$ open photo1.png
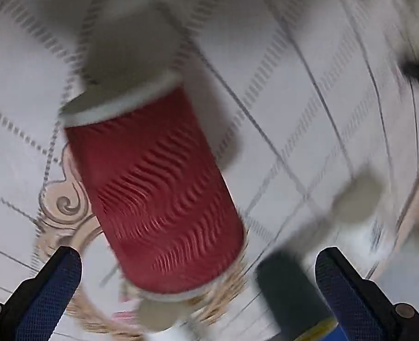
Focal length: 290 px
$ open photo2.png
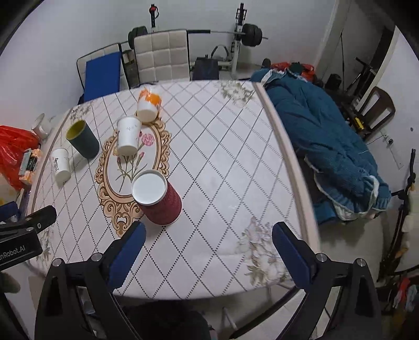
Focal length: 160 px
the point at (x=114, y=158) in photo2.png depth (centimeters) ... 38
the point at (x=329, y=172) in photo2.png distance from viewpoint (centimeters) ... 80
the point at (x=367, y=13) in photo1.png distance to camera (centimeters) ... 20
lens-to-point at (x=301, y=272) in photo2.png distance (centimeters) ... 7
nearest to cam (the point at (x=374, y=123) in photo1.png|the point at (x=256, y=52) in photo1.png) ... point at (x=256, y=52) in photo1.png
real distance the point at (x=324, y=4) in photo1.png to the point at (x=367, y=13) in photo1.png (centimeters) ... 5
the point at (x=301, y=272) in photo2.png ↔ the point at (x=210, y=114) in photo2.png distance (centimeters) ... 46
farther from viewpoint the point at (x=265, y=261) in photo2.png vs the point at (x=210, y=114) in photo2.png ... point at (x=210, y=114) in photo2.png
